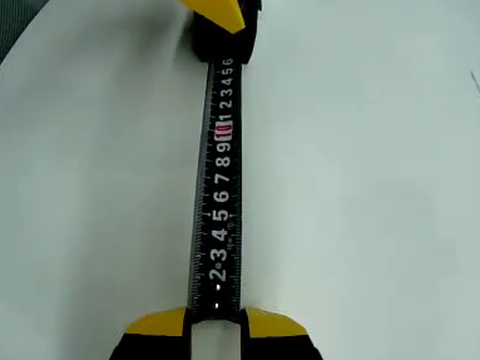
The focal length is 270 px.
In reality, the tape measure located at [213, 300] is 2.2 cm wide.
